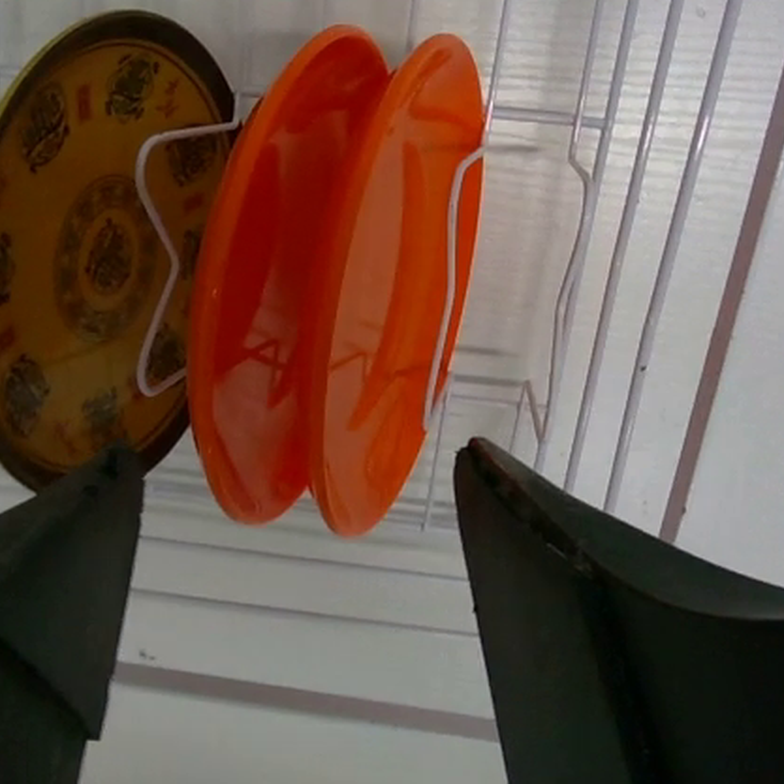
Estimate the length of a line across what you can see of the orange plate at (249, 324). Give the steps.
Actual span ≈ 12.7 cm
Edge pixels: (225, 510), (318, 34)
Apparent span = √((318 − 225)² + (510 − 34)²) = 485 px
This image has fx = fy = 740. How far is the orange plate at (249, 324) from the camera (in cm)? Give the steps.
Depth = focal length × actual span ÷ apparent span = 740 × 12.7 ÷ 485 = 19.4 cm
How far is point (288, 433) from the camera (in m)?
0.210
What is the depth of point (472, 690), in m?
0.371
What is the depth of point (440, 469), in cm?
33.1
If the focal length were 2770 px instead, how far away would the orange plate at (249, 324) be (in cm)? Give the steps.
Depth = focal length × actual span ÷ apparent span = 2770 × 12.7 ÷ 485 = 72.5 cm
